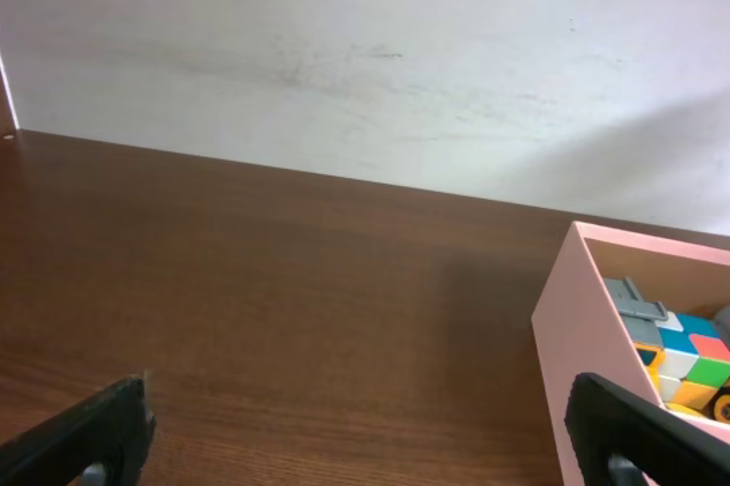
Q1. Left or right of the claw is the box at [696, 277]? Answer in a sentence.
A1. The box at [696, 277] lies to the gripper's right.

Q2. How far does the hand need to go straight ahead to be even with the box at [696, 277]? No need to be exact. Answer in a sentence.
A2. To be level with the box at [696, 277], the gripper must still advance 23 centimetres.

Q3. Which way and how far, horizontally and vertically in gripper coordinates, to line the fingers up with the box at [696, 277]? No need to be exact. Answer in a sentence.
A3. To center the box at [696, 277] on the tool axis, the gripper moves 26 centimetres right and 10 centimetres down.

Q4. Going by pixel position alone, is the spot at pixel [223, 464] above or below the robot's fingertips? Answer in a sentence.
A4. In the camera image, the spot at pixel [223, 464] is below the robot's fingertips.

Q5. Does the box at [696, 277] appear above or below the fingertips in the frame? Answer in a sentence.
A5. In the frame, the box at [696, 277] is above the fingertips.

